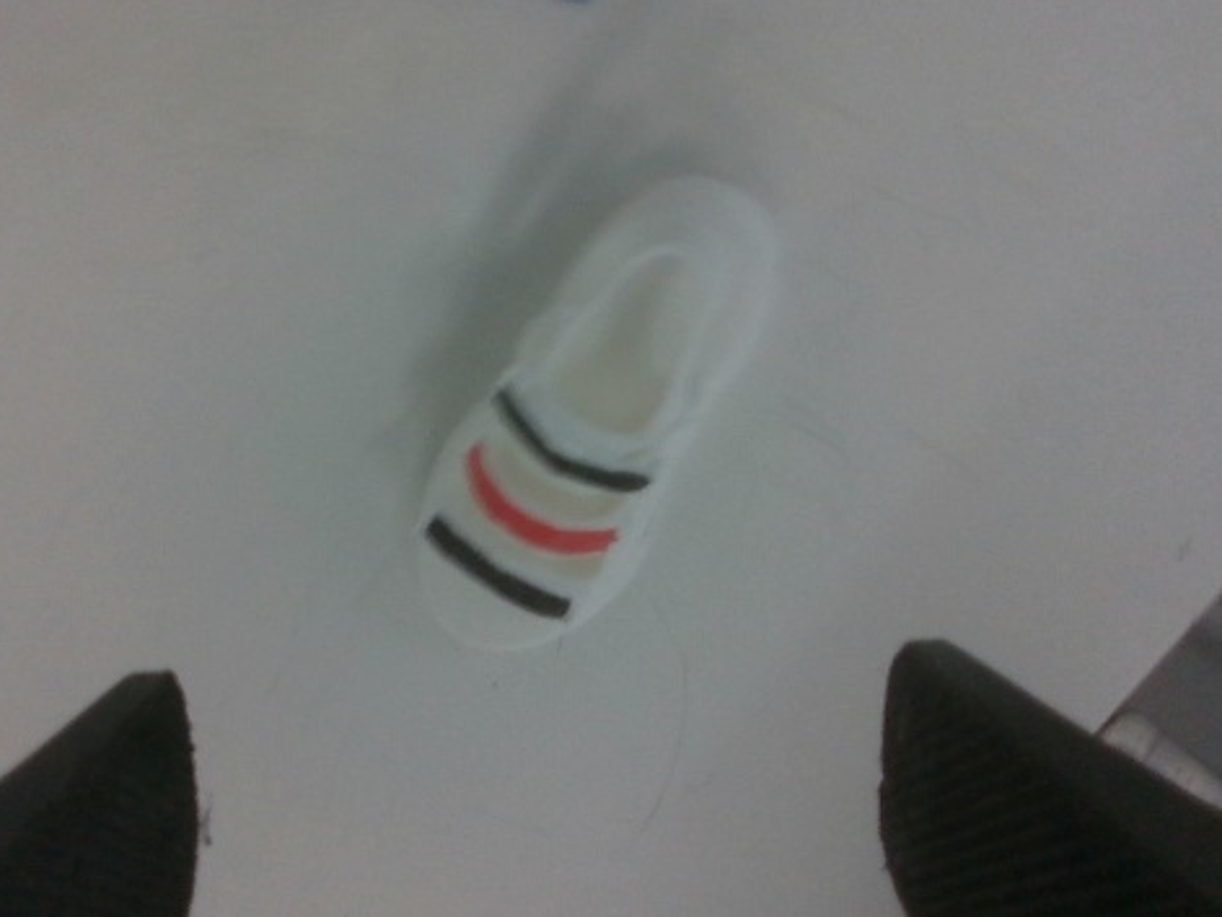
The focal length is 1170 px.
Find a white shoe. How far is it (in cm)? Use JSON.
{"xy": [583, 428], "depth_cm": 26.0}
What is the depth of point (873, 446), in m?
0.284
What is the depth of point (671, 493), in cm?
29.8
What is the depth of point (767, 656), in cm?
30.0
